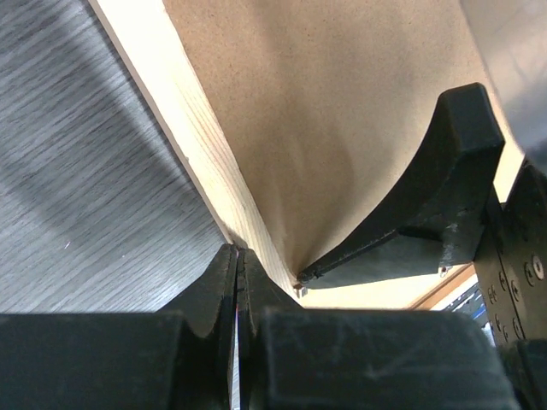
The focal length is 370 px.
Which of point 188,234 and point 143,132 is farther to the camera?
point 188,234

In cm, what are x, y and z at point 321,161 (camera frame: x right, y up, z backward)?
(2.1, 1.9, -16.5)

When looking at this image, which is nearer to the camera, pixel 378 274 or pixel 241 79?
pixel 241 79

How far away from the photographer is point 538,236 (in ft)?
0.292

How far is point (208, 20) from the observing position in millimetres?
113

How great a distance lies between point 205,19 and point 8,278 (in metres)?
0.111

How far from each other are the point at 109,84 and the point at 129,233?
2.23 inches

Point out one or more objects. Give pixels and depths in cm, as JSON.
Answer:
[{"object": "rail", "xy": [199, 141], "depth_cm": 12.8}]

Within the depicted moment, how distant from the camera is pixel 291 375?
3.0cm

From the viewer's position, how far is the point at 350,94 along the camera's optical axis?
0.509 ft

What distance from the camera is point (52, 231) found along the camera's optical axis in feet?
0.401

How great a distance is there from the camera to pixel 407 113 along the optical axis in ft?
0.581

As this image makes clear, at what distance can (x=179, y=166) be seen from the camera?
5.37 inches

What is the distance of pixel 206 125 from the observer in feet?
0.417

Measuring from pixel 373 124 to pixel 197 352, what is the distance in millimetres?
148

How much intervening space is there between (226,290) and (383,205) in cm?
7.4

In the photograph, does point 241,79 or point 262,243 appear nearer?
point 241,79

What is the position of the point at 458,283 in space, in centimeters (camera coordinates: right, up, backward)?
(14.4, -6.2, -30.2)
